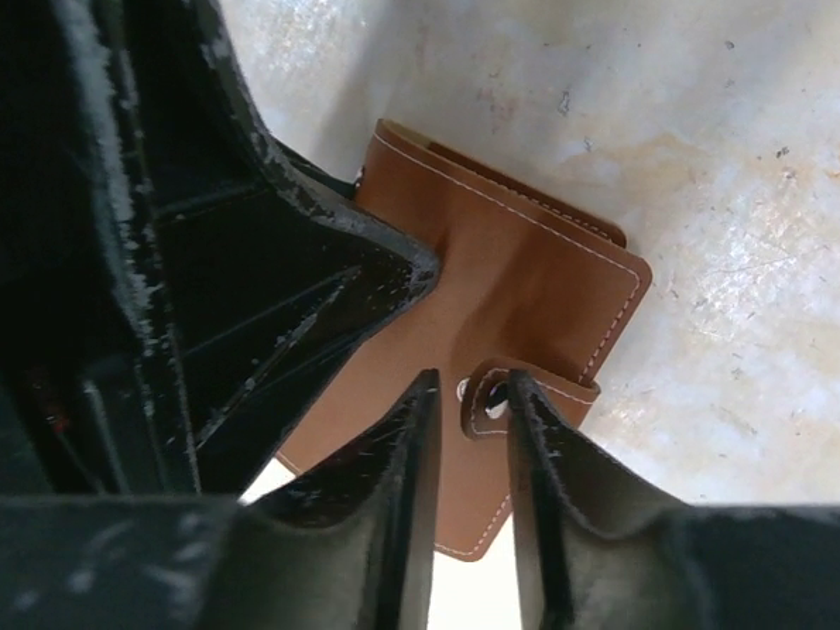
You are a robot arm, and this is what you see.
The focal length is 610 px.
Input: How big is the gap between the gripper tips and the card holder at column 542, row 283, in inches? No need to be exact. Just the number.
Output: 1
